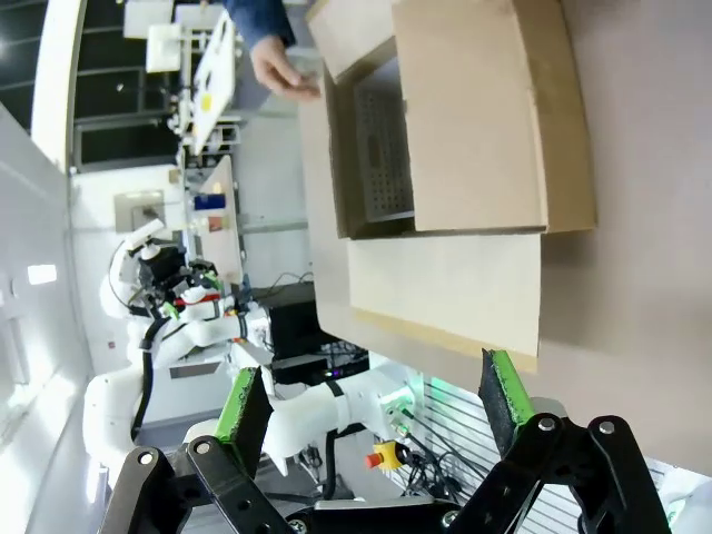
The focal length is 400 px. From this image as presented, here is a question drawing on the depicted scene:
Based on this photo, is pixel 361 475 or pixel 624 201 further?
pixel 361 475

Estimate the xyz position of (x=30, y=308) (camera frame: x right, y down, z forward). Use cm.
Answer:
(-314.1, 31.5, 300.3)

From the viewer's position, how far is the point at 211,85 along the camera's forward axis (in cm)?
193.8

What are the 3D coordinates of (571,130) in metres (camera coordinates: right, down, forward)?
(0.204, -0.138, 0.331)

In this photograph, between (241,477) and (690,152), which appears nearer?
(241,477)

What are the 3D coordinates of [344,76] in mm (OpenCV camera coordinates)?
(-18, -297, 554)

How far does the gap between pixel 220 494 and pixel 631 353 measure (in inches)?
15.84

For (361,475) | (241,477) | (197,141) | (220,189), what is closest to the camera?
(241,477)

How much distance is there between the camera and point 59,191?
4.37 meters

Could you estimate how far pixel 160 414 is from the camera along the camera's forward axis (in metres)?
5.08

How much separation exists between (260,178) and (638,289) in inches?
154.74

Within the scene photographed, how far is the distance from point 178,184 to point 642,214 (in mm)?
5944

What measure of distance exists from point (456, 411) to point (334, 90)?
0.66 m

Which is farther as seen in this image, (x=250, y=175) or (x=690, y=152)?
(x=250, y=175)

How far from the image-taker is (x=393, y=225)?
0.64 meters

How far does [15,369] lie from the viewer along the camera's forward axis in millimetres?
2384

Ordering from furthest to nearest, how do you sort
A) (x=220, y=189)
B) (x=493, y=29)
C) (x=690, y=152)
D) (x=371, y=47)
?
1. (x=220, y=189)
2. (x=371, y=47)
3. (x=493, y=29)
4. (x=690, y=152)

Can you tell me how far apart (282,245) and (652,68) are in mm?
3381

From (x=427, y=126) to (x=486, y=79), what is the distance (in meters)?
0.09

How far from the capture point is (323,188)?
91.2 cm

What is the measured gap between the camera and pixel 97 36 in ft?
14.26

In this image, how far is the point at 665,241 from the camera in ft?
0.97

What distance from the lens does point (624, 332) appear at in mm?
345
